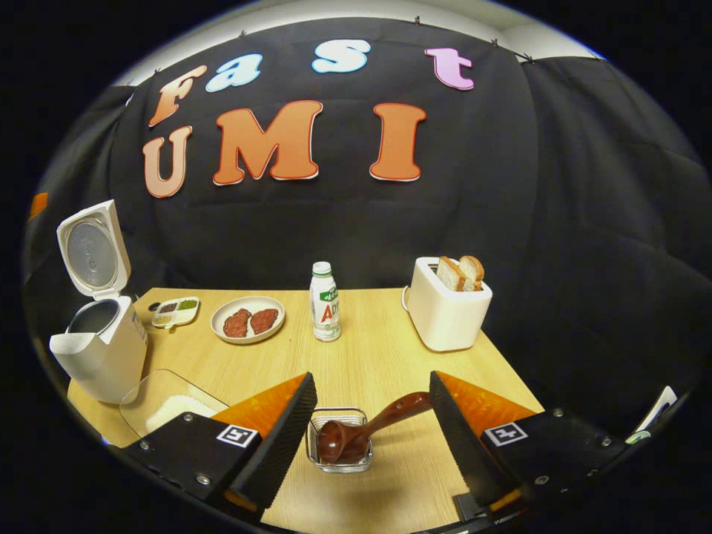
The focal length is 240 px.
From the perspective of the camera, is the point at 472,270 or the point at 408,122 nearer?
the point at 472,270

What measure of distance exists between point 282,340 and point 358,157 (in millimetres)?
602

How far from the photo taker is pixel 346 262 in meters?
0.77

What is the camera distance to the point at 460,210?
71.1cm

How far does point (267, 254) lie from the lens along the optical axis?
2.457 feet

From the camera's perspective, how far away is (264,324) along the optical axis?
553 millimetres

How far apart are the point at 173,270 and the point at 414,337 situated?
91.3 cm

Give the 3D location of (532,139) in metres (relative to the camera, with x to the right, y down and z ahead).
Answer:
(0.664, -0.570, 0.586)

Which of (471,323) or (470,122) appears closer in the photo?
(471,323)

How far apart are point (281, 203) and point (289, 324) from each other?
0.41 metres

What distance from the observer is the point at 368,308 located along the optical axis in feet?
2.15

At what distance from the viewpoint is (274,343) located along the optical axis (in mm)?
506

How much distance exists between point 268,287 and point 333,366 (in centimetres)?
47.0

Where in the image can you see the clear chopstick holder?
[339, 468]

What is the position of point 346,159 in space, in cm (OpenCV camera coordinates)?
(-3.2, -36.1, 63.9)

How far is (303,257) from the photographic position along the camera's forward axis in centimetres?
76.1

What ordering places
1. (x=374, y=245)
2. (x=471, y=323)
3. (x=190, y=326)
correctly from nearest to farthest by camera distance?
(x=471, y=323), (x=190, y=326), (x=374, y=245)

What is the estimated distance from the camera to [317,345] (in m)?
0.50
